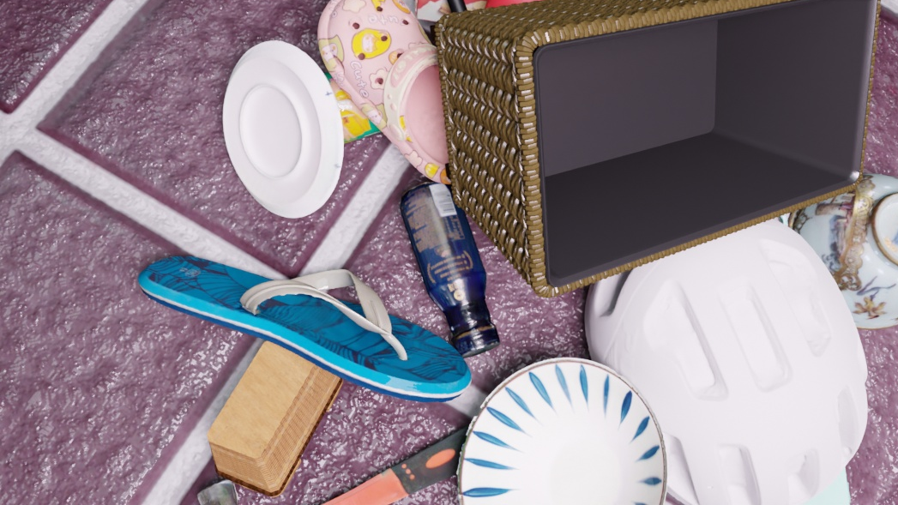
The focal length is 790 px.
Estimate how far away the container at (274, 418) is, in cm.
64.1
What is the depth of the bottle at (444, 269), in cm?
71.2
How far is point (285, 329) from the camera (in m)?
0.630
